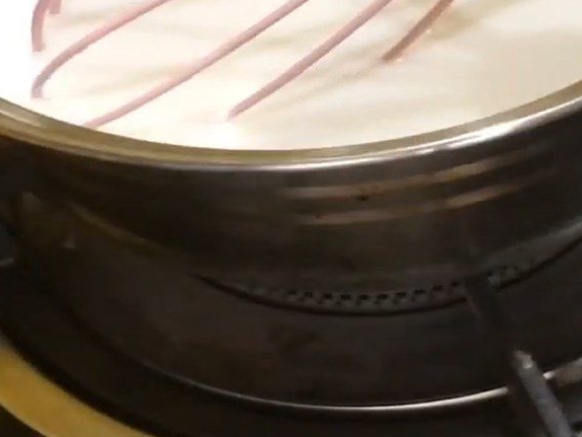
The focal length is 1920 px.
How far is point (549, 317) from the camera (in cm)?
41.1
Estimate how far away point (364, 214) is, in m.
0.36
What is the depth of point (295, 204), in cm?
35.5
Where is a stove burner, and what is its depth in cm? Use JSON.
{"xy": [378, 295], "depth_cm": 42.2}
